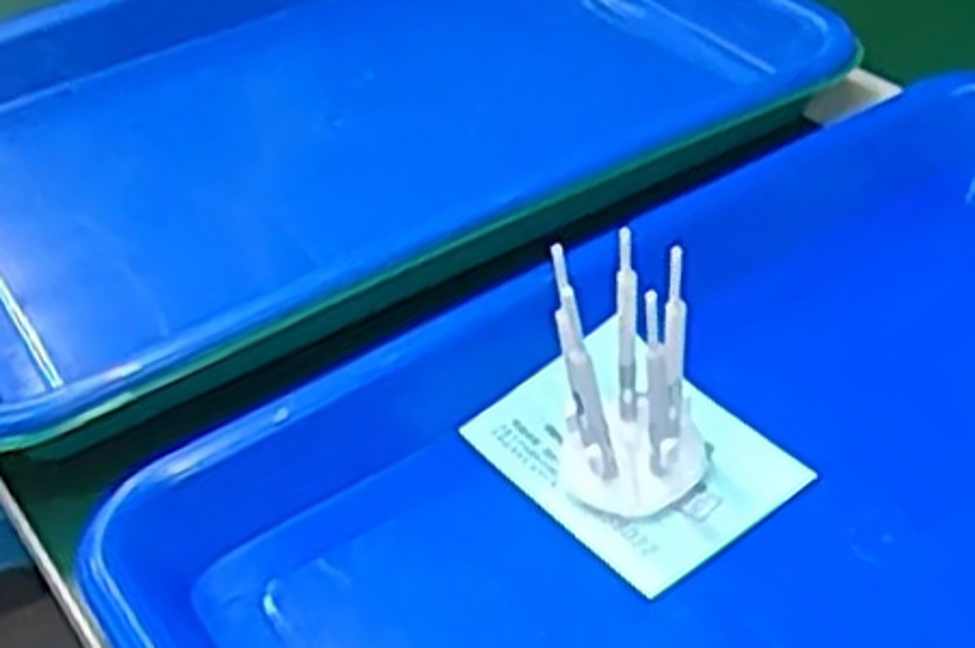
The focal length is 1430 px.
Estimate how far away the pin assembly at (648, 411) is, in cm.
36.7
